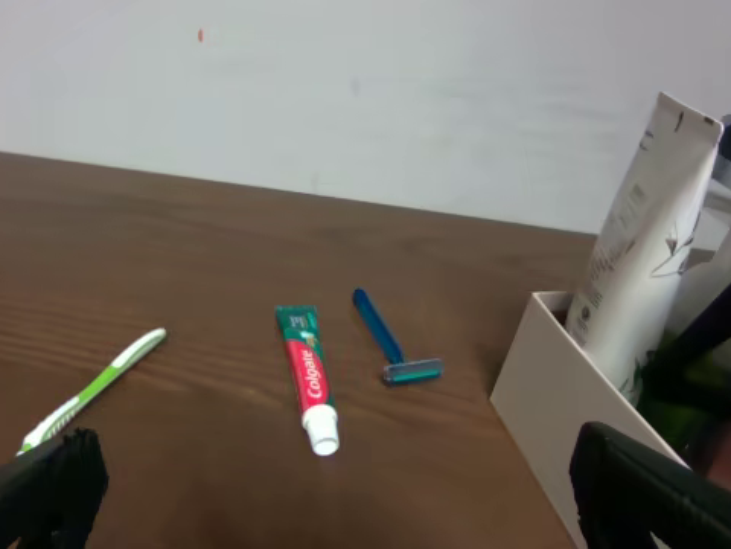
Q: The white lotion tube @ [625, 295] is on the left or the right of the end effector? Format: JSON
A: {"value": "right"}
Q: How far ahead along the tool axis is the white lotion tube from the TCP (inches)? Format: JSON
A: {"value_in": 5.6}
